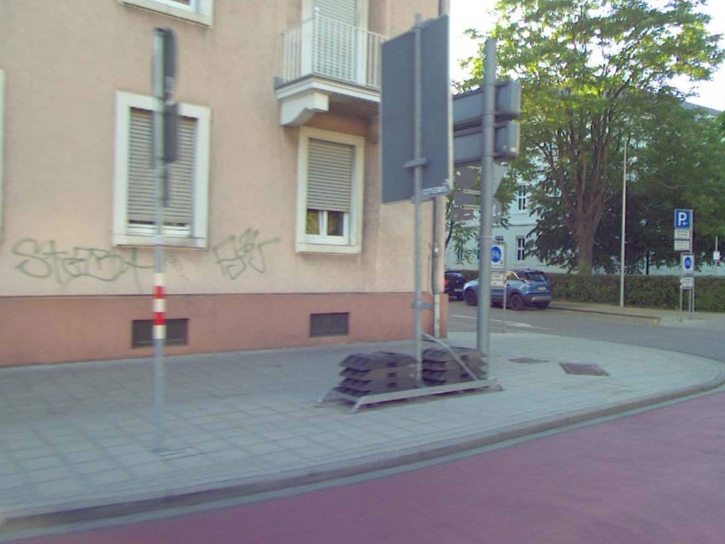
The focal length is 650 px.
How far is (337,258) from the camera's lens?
11.9 metres

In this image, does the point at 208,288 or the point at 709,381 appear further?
the point at 208,288

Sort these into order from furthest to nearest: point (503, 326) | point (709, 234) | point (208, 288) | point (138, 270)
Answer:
point (709, 234)
point (503, 326)
point (208, 288)
point (138, 270)

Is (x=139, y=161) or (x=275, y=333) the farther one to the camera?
(x=275, y=333)

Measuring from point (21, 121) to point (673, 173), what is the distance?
25.2 meters

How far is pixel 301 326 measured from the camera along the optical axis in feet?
37.3

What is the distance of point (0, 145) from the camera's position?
8.67 meters

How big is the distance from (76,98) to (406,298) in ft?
21.7

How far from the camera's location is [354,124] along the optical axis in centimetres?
1200

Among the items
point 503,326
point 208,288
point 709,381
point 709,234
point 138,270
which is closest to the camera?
point 709,381

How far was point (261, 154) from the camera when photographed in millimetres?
10917

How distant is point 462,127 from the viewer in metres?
9.86

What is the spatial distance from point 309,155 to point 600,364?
19.8 ft

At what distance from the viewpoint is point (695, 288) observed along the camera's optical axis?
2325 centimetres

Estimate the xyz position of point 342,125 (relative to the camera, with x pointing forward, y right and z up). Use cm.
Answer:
(1187, -34, 258)

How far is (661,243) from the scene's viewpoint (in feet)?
103

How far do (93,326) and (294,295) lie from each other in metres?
3.25

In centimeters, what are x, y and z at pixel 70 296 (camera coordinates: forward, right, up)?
(916, -401, -33)

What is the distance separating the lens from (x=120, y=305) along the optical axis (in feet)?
31.4

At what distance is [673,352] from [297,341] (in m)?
7.05

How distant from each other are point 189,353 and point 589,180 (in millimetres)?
22917

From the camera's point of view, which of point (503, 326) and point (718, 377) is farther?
point (503, 326)

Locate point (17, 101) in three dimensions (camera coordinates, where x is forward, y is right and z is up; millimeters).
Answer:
(8764, -4521, 2155)
